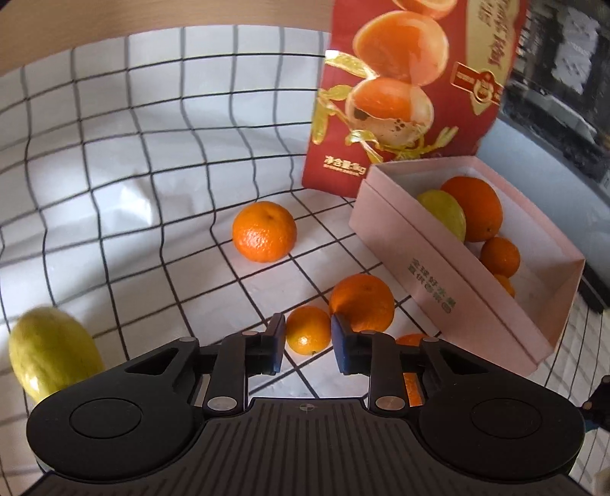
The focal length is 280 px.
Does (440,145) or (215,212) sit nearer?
(215,212)

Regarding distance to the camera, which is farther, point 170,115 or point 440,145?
point 440,145

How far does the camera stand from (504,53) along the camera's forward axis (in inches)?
8.03

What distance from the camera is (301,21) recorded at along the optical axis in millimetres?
210

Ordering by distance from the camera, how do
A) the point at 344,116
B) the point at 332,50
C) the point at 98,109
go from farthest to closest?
the point at 344,116
the point at 332,50
the point at 98,109

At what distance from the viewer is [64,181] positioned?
0.137 metres

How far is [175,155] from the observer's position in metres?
0.191

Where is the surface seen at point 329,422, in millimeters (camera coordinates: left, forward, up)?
(-5, 55, -38)

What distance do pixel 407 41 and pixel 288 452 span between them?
0.270 m

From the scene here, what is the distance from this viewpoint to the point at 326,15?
21.6 centimetres

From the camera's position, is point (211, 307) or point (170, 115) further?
point (170, 115)

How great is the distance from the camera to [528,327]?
0.129m

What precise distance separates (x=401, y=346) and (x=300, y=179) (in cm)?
22.7

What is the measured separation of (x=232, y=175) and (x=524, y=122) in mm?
450

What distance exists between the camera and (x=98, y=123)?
0.531 feet

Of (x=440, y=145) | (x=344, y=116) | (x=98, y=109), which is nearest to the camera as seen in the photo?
(x=98, y=109)

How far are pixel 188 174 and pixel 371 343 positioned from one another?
0.576 ft

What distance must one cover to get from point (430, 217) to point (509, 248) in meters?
0.129

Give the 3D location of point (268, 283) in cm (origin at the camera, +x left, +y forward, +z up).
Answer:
(2.6, 20.5, -2.3)

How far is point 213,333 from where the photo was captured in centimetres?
17.1

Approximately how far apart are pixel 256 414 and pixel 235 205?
199 millimetres

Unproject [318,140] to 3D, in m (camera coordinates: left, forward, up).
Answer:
(-0.012, 0.258, 0.106)

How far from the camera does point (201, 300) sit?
185mm
